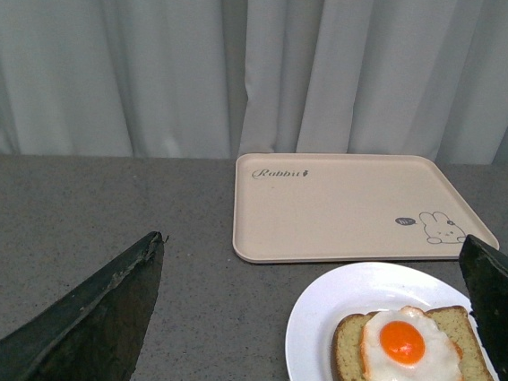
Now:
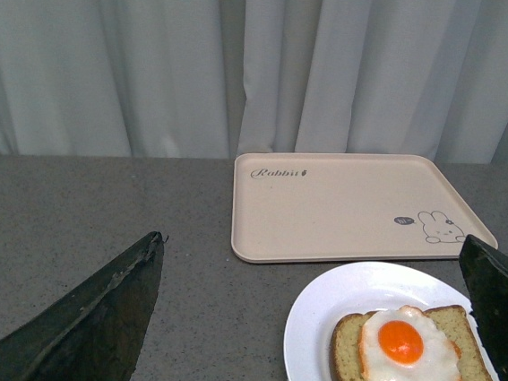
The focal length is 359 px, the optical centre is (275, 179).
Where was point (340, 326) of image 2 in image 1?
[341, 327]
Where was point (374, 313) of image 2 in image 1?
[376, 313]
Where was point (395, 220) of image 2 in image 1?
[396, 220]
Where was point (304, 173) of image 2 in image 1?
[305, 173]
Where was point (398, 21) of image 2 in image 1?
[399, 22]
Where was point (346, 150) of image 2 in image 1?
[347, 150]
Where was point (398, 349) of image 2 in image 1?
[399, 349]
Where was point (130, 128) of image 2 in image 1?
[131, 128]
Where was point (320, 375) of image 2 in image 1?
[321, 375]
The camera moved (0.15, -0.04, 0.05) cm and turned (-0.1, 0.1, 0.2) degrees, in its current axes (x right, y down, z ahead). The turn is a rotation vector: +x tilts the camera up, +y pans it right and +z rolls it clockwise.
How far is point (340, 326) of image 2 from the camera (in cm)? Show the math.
Match in image 1: (341, 327)
Lens distortion: small
Without the rotation = (341, 327) rotated by (0.1, -0.1, -0.2) degrees = (341, 326)
Shift in x = 341 - 340 = 1 px, too small to triangulate
Depth ≈ 36.2 cm
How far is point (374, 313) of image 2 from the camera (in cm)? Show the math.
Match in image 1: (376, 313)
Lens distortion: small
Without the rotation = (376, 313) rotated by (0.1, -0.1, -0.2) degrees = (376, 312)
Shift in x = 376 - 374 = 2 px, too small to triangulate
Depth ≈ 36.4 cm
